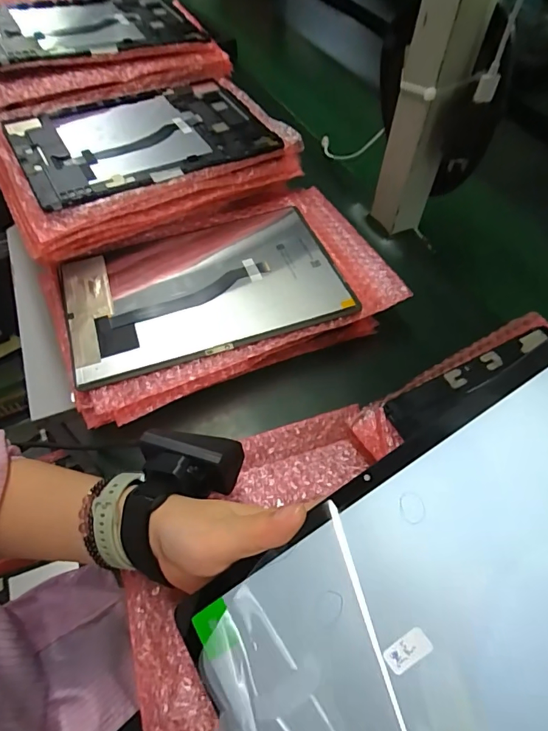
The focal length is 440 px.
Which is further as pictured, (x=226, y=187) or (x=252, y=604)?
(x=226, y=187)

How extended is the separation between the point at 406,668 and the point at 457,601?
34 millimetres

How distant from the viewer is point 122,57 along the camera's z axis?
0.492m

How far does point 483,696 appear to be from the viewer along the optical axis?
17.5 centimetres

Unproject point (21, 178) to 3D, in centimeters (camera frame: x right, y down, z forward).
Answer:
(-23.1, -17.1, 39.7)

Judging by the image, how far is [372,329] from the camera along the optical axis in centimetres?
42.0

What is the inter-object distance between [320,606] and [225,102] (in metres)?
0.518

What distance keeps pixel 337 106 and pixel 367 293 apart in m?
0.526

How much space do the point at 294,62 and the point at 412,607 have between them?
0.903m

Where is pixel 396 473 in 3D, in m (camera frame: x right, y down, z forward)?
(0.055, 0.048, 0.200)

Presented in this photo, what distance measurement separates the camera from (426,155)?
422 millimetres

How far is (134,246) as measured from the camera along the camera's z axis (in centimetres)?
45.6

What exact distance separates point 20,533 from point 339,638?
0.740 ft

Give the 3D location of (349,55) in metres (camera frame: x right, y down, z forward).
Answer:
(0.147, -0.607, 0.893)

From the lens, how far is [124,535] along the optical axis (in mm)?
271

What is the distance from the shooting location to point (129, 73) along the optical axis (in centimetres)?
49.6

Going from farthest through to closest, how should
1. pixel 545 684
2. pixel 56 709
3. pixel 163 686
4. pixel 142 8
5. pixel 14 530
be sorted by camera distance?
pixel 142 8 → pixel 56 709 → pixel 14 530 → pixel 163 686 → pixel 545 684

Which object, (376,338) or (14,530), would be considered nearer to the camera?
(14,530)

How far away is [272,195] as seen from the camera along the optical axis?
491 millimetres

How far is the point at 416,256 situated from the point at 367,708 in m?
0.436

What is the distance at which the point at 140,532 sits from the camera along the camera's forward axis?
26.6 centimetres

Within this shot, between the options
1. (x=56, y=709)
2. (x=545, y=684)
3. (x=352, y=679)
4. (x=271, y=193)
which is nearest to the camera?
(x=545, y=684)

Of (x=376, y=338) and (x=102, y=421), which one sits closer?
(x=102, y=421)
